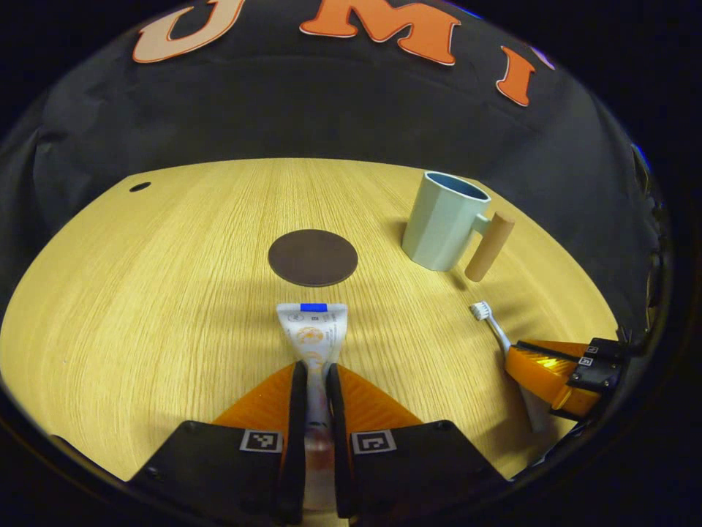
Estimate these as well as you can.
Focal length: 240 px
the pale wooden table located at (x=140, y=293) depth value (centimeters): 16
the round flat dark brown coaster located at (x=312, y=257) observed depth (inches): 9
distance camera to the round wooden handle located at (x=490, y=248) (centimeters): 19
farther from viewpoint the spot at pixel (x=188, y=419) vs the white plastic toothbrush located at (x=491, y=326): white plastic toothbrush located at (x=491, y=326)
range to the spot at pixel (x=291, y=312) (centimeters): 13
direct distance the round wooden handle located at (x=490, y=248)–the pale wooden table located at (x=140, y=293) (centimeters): 34
